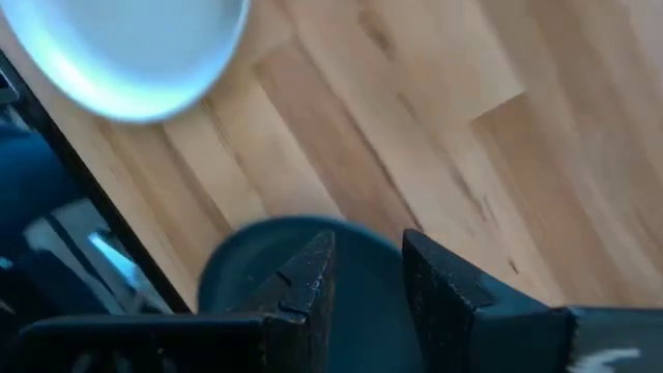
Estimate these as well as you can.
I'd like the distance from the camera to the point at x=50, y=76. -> 240 millimeters
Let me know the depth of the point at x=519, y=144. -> 194 millimeters
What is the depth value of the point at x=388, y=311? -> 251 millimeters
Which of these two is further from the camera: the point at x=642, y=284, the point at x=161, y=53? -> The point at x=161, y=53
